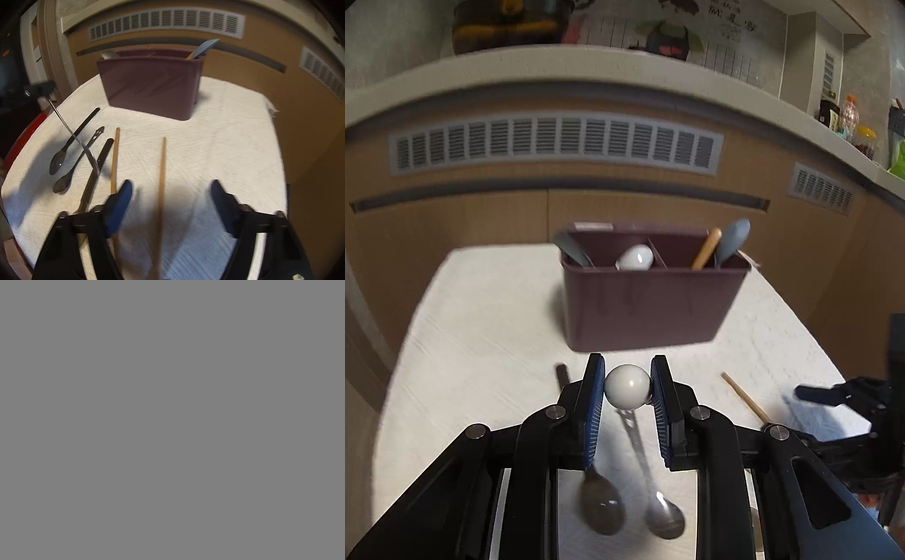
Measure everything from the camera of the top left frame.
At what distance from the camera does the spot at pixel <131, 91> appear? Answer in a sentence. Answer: The spot at pixel <131, 91> has a depth from the camera of 20.6 cm.
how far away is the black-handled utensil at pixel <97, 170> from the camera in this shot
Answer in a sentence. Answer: Seen from the camera, the black-handled utensil at pixel <97, 170> lies at a depth of 15.7 cm.
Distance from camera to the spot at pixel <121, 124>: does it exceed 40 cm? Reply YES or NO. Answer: NO
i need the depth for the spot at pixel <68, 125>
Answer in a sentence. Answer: From the lens, the spot at pixel <68, 125> is about 21.8 cm away.
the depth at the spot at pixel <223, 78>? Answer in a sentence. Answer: Measured from the camera, the spot at pixel <223, 78> is 34.9 cm away.
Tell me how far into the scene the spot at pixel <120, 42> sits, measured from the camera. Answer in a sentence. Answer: Relative to the camera, the spot at pixel <120, 42> sits at a depth of 35.7 cm.
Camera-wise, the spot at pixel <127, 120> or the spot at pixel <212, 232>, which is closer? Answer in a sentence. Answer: Of the two, the spot at pixel <127, 120> and the spot at pixel <212, 232>, the one nearest the camera is the spot at pixel <212, 232>.
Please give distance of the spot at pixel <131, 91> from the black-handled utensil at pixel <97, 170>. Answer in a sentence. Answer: The distance of the spot at pixel <131, 91> from the black-handled utensil at pixel <97, 170> is about 13.8 cm.
